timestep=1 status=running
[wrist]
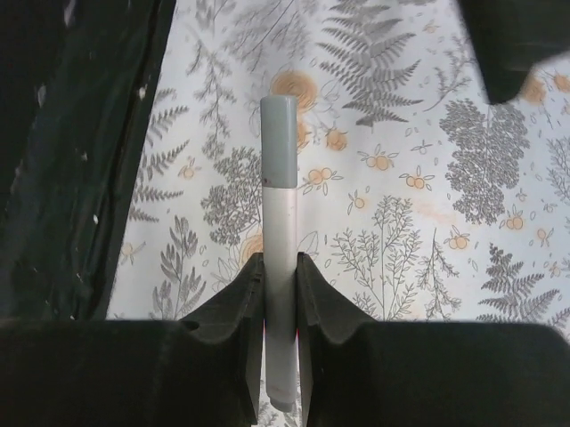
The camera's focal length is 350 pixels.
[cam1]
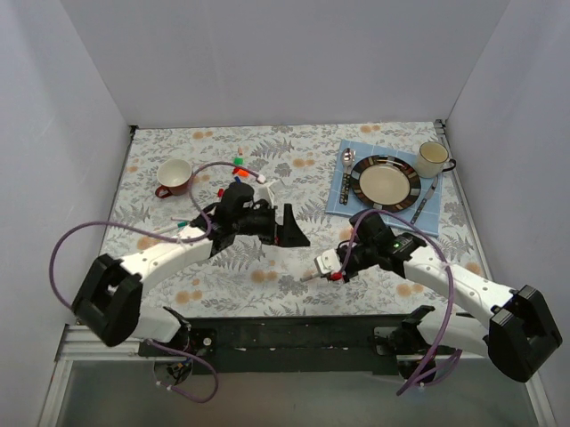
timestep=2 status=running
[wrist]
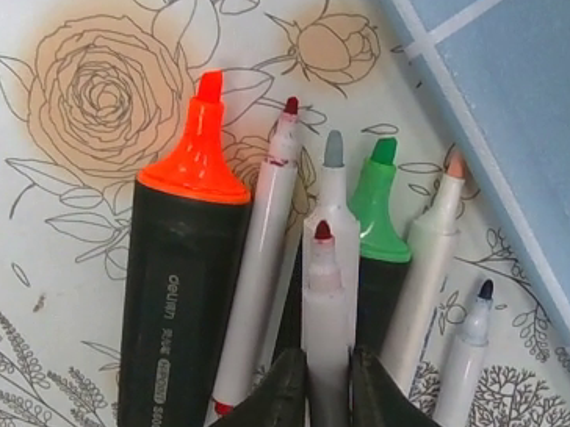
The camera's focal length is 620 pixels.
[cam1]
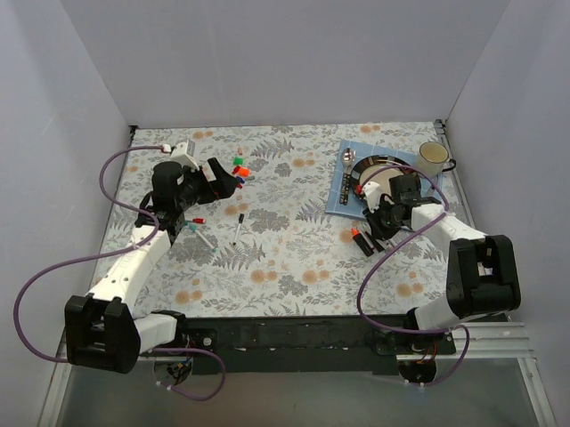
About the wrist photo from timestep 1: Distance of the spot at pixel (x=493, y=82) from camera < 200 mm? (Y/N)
Y
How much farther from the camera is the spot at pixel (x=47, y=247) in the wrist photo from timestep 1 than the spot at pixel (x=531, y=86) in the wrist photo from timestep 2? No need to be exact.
115 mm
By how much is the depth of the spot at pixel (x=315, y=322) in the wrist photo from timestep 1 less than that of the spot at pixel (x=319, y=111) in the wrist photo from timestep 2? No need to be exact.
75 mm
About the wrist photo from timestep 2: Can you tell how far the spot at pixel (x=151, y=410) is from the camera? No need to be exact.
163 mm
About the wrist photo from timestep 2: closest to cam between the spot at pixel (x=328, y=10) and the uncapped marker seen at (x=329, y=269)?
the uncapped marker seen at (x=329, y=269)
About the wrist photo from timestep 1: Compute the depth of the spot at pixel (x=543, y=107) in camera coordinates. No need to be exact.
338 mm
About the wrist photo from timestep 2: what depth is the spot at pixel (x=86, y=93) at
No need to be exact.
156 mm
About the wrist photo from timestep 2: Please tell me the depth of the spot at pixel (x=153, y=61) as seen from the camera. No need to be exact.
153 mm
